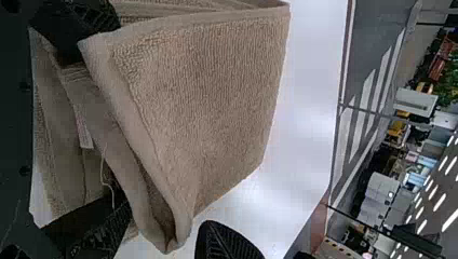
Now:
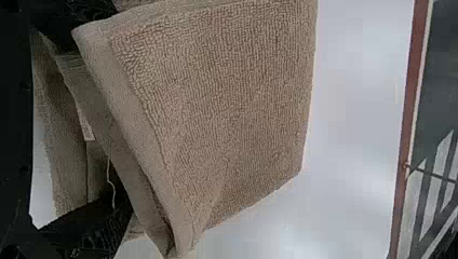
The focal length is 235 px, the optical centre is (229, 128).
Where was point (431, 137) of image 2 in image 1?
[365, 78]
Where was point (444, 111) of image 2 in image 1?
[376, 54]
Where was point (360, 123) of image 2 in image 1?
[315, 90]
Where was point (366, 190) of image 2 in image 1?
[319, 143]
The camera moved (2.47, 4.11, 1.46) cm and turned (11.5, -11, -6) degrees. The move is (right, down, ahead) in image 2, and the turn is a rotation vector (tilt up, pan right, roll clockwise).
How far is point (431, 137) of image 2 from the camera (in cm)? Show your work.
Same point in image 1: (365, 78)
Lens distortion: small
Corrected for the turn = (365, 78) rotated by (-11.5, 11, 6) degrees = (433, 141)
Disparity in y = 141 − 137 = 4 px, too small to triangulate
Depth by eye ≈ 312.5 cm
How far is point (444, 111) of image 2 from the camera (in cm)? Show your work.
Same point in image 1: (376, 54)
Lens distortion: small
Corrected for the turn = (376, 54) rotated by (-11.5, 11, 6) degrees = (446, 116)
Disparity in y = 116 − 111 = 5 px, too small to triangulate
Depth by eye ≈ 316.8 cm
